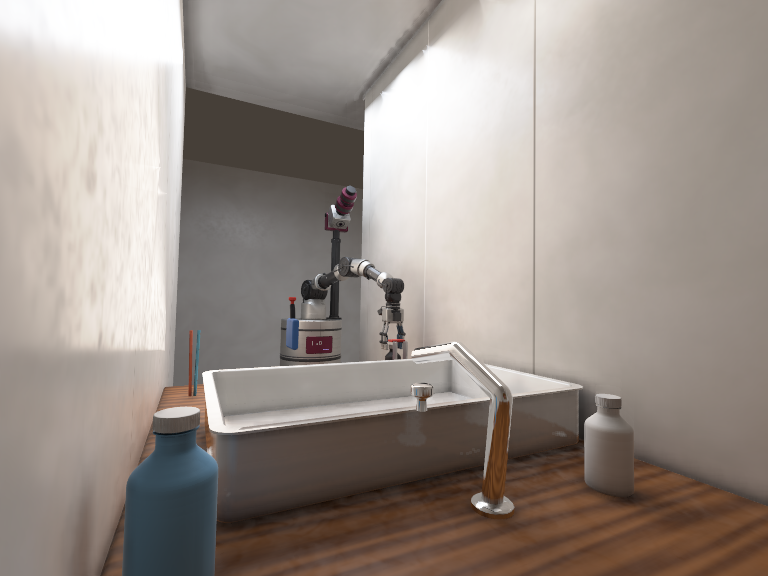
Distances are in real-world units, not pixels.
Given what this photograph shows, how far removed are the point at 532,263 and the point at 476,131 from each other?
57.3 centimetres

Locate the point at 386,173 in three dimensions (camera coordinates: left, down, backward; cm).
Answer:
(-1.4, -62.2, -203.7)

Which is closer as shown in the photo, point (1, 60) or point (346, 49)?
point (1, 60)

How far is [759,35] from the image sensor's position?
2.259 ft

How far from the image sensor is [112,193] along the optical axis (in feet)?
1.48

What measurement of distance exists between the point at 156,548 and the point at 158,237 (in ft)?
2.80

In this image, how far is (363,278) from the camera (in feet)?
7.42

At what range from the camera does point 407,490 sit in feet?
2.23

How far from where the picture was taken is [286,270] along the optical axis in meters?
4.03

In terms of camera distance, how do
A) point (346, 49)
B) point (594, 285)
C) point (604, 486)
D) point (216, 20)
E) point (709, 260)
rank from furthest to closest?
1. point (346, 49)
2. point (216, 20)
3. point (594, 285)
4. point (709, 260)
5. point (604, 486)

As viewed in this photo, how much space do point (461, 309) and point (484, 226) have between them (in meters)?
0.32

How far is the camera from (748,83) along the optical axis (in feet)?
2.30

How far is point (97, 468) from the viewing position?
0.43 metres

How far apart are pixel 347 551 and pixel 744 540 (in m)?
0.58

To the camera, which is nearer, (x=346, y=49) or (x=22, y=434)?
(x=22, y=434)

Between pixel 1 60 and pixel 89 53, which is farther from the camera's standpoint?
pixel 89 53

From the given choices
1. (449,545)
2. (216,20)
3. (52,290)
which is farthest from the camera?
(216,20)

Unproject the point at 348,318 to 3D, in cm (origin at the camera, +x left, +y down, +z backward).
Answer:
(41.0, 35.2, -433.3)

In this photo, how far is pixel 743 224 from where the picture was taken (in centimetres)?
69.9

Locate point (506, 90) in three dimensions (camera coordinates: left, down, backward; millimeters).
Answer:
(-410, -661, -1256)

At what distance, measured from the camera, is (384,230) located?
2034mm

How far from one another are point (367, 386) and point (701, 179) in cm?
101.0

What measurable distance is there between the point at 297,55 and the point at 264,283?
239.2 centimetres
